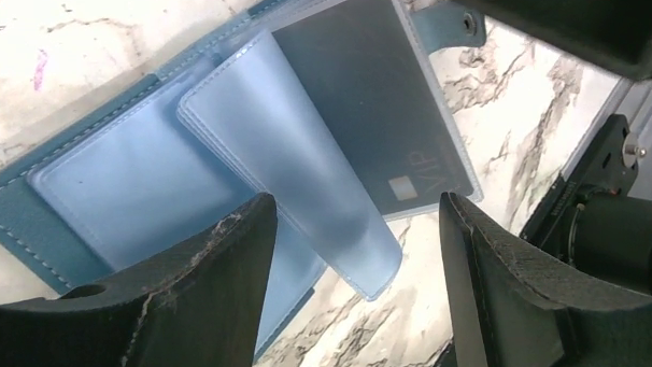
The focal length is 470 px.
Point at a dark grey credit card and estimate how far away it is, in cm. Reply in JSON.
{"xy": [373, 86], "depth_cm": 15.2}
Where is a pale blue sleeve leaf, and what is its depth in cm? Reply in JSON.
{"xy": [287, 150], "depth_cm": 15.1}
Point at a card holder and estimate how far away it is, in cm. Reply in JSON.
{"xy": [82, 193], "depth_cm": 13.3}
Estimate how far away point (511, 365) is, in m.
0.075
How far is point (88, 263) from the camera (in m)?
0.139
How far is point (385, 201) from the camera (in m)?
0.180
